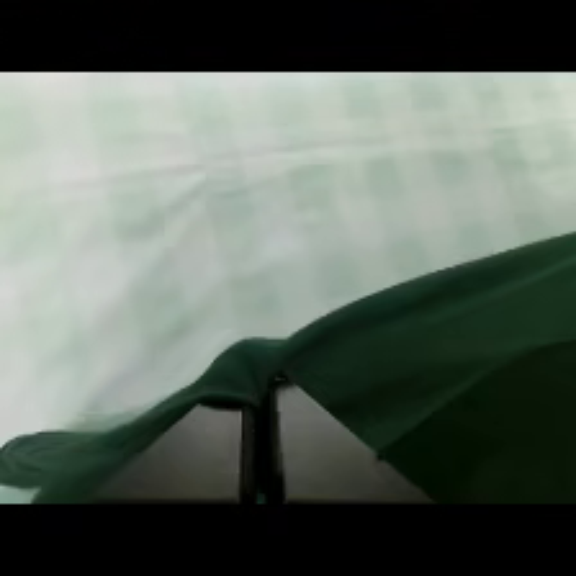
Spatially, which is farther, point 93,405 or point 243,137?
point 243,137

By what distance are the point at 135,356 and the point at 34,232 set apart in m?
0.114

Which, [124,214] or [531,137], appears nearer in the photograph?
[124,214]

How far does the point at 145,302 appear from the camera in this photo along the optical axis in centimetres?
46.2

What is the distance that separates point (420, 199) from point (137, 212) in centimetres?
26.3

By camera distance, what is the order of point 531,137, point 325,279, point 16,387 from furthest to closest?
point 531,137 > point 325,279 > point 16,387

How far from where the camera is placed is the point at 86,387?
1.417 ft

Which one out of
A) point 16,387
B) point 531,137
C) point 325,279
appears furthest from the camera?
point 531,137

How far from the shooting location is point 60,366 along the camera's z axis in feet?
1.408

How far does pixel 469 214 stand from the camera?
592 mm

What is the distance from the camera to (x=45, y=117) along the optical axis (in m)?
0.468

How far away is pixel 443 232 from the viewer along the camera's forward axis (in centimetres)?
57.7

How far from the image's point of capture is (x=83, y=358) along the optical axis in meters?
0.436

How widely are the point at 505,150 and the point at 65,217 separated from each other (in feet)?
1.430

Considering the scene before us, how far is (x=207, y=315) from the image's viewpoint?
1.564 feet

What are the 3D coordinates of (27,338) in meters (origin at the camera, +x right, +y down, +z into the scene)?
(-0.167, 0.028, 0.426)

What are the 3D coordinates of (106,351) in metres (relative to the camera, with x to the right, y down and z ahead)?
(-0.116, 0.038, 0.443)

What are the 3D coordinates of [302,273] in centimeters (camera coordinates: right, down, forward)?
(2.8, -2.0, 51.5)

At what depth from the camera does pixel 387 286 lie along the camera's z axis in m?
0.542

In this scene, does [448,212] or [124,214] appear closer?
[124,214]

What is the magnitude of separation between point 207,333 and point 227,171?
0.138m

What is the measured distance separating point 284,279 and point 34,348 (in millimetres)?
199

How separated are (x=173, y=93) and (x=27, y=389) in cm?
26.3
